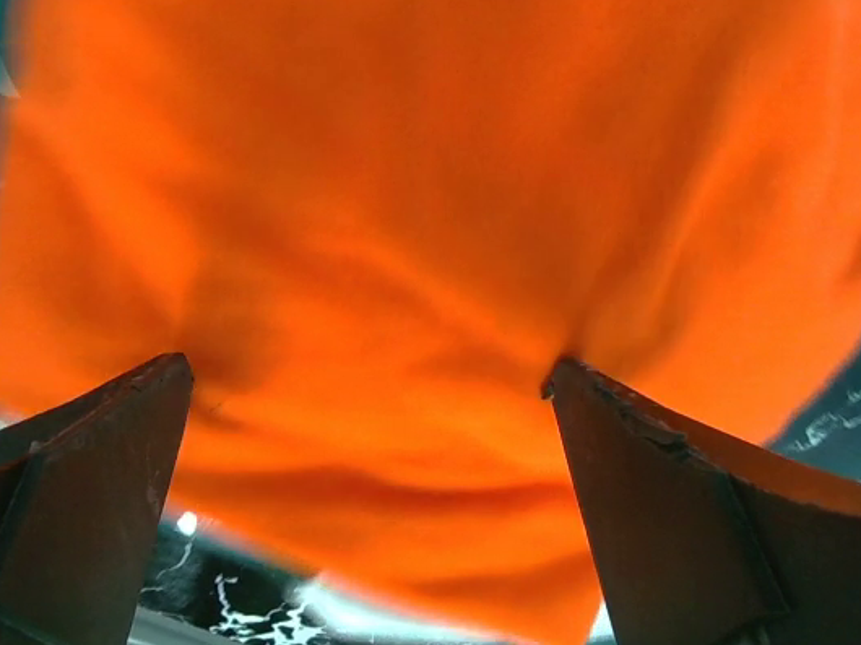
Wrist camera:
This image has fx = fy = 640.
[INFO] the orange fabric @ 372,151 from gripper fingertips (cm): 5.0
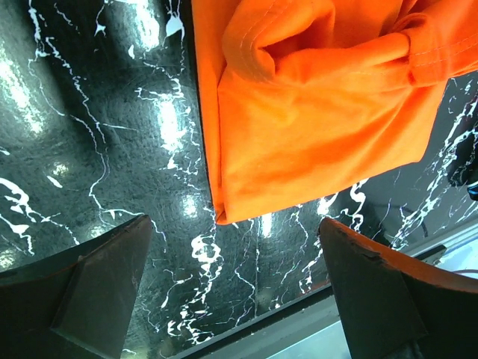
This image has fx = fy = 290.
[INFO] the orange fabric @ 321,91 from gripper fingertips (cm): 9.6
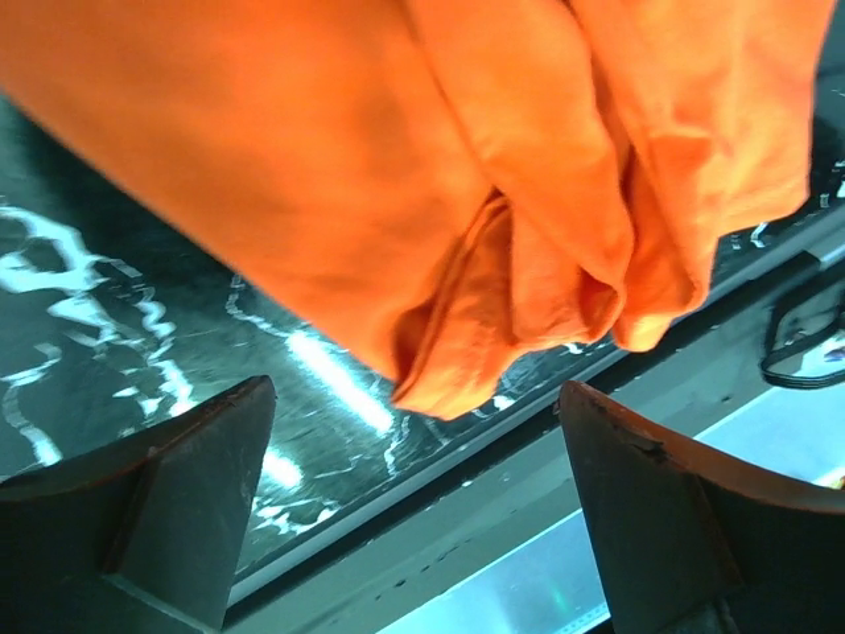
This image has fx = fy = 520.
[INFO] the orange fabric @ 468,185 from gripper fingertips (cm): 6.1
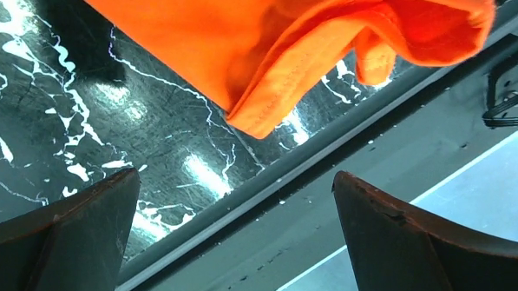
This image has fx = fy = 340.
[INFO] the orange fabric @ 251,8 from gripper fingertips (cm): 8.1
